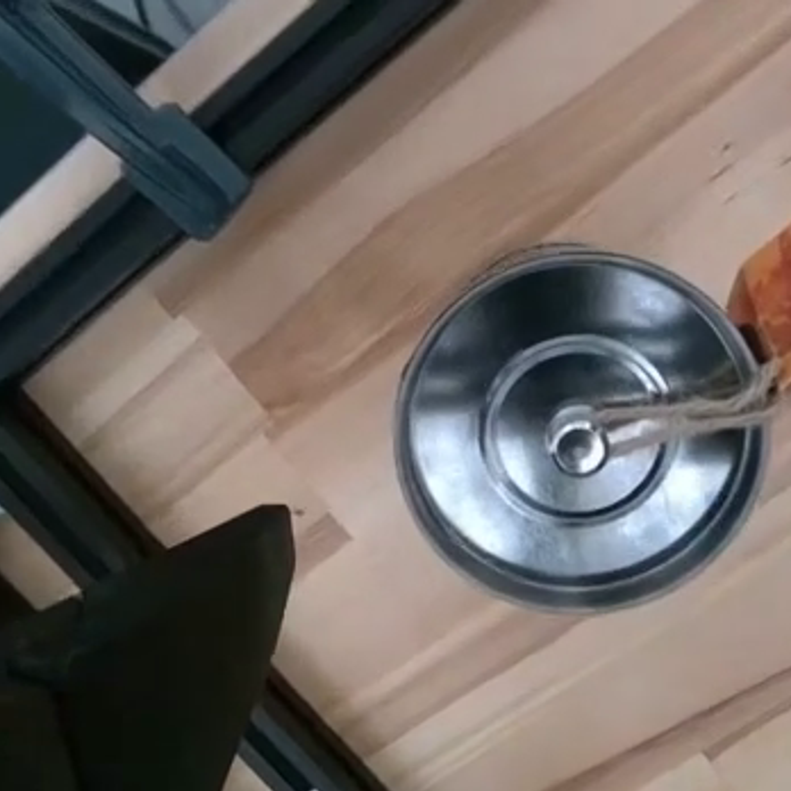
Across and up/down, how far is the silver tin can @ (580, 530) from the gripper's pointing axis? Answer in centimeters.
Right by 0.8 centimeters and down by 2.1 centimeters.
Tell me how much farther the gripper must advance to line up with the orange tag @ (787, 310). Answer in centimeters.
5.5 centimeters.
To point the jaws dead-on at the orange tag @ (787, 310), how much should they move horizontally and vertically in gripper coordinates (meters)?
Right by 0.051 meters and up by 0.024 meters.
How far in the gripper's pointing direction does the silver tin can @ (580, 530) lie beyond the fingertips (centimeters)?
4.2 centimeters.
